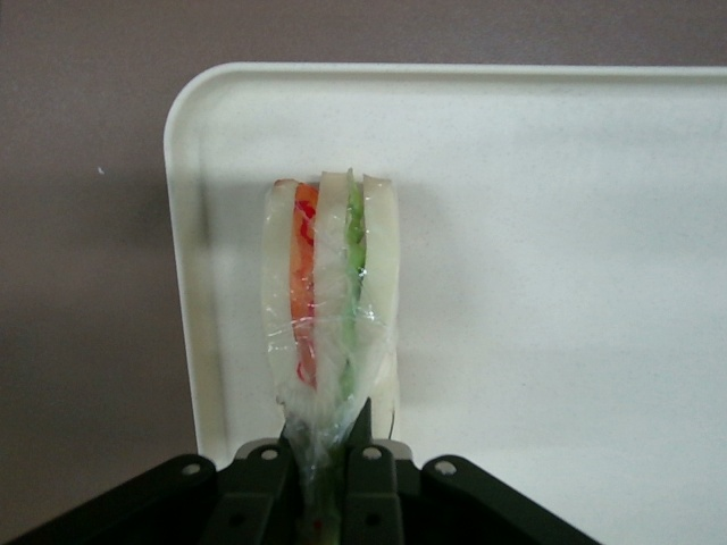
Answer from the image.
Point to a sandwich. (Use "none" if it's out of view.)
(331, 298)
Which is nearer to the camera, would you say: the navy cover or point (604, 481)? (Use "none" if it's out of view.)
none
